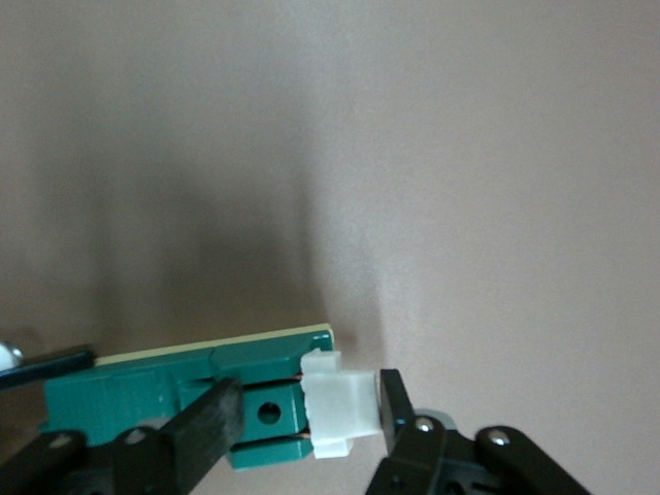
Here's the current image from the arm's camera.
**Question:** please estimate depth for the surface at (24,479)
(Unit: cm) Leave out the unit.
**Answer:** 9.4

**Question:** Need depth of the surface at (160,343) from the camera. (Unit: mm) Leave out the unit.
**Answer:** 191

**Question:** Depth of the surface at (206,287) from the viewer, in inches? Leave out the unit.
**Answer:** 7.6

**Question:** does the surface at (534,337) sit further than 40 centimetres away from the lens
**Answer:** no

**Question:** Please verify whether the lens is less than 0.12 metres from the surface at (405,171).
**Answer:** no

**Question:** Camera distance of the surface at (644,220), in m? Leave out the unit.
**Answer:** 0.217

